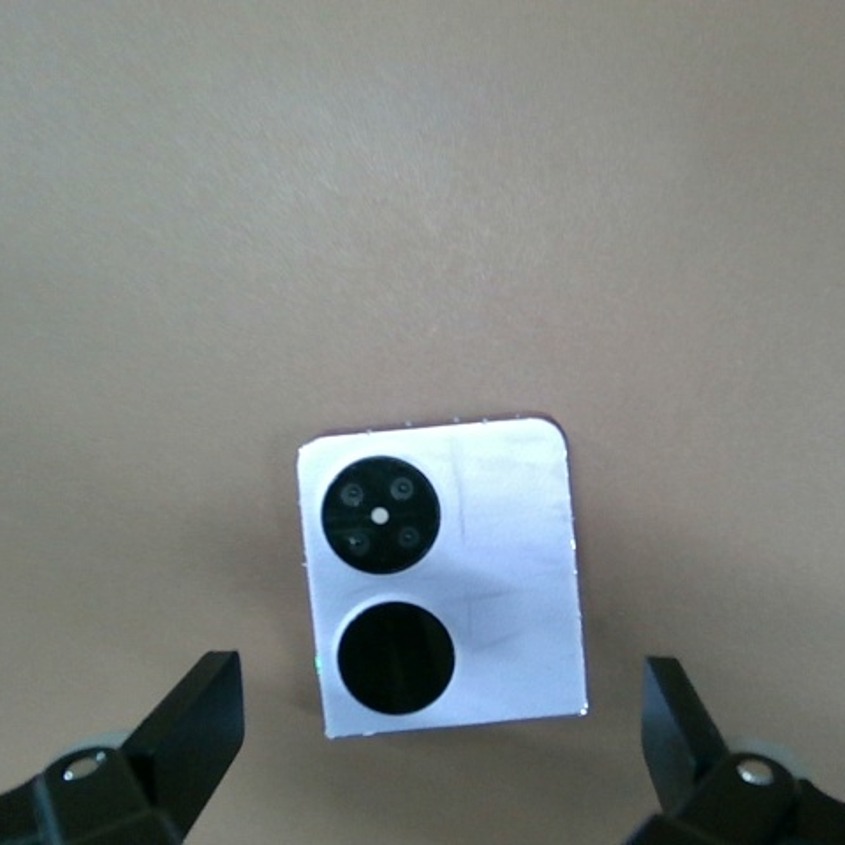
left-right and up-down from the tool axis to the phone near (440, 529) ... 0.1in left, 1.1in up
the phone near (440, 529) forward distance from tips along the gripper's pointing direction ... 1.2in
